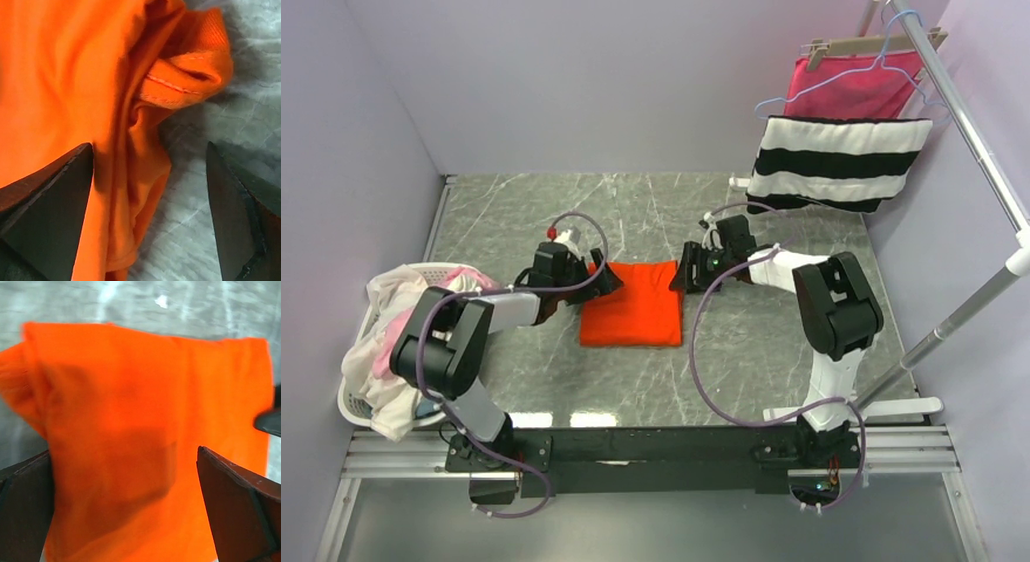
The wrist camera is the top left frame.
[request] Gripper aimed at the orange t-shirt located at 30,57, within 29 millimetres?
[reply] no
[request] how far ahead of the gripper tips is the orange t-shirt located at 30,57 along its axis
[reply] 47 millimetres
